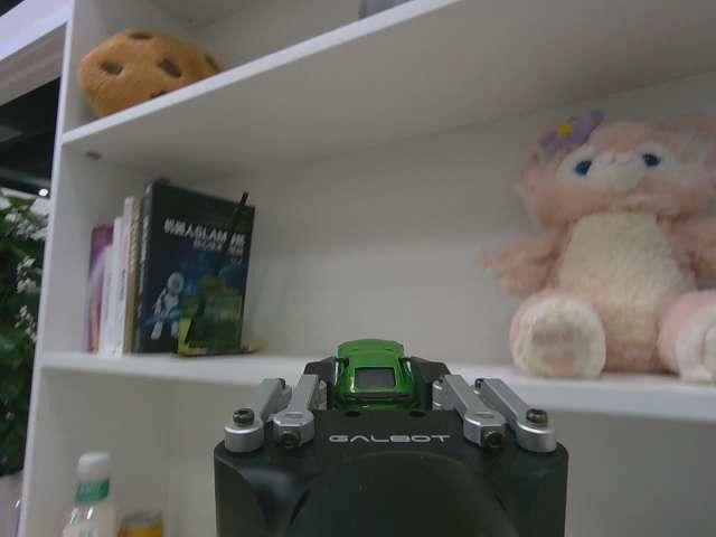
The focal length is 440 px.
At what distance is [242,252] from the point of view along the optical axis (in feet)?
2.520

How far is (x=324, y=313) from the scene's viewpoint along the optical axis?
693 millimetres

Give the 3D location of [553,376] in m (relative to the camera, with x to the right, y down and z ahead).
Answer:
(0.152, 0.079, 0.331)

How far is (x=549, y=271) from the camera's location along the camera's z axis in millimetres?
428

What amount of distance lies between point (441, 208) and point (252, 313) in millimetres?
373

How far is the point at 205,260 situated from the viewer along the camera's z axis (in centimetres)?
71.0

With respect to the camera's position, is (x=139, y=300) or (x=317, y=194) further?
(x=317, y=194)

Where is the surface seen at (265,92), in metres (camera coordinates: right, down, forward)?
(-0.105, -0.218, 0.528)

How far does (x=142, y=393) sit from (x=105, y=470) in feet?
0.621

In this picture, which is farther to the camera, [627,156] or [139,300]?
[139,300]

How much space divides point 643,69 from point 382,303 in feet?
1.386

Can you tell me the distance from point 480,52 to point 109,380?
2.416 feet

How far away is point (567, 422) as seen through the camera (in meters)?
0.511

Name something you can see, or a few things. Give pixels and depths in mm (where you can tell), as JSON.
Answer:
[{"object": "pink plush", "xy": [611, 262], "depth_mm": 386}, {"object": "car", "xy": [373, 373]}]

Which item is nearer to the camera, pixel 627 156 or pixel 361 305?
pixel 627 156

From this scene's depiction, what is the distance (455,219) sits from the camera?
1.986ft

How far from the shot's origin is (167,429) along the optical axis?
0.822 meters

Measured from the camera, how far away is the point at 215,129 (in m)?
0.629
